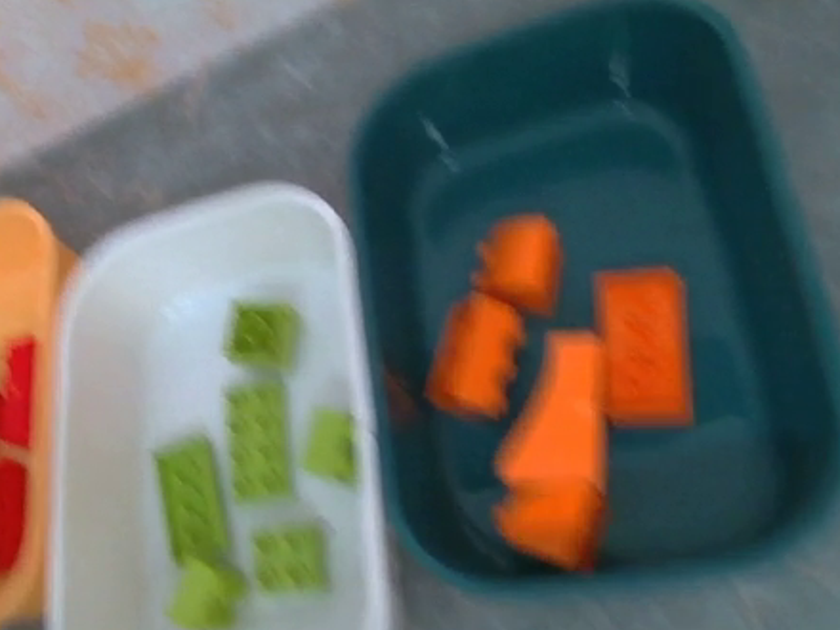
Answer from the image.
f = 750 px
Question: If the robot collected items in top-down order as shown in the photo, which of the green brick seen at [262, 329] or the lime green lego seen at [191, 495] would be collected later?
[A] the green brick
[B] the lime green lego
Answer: B

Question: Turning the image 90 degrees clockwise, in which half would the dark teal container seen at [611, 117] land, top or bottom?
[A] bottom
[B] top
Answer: A

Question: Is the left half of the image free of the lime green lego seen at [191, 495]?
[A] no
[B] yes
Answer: A

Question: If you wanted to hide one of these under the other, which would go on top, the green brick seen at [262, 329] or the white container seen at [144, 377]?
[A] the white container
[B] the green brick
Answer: A

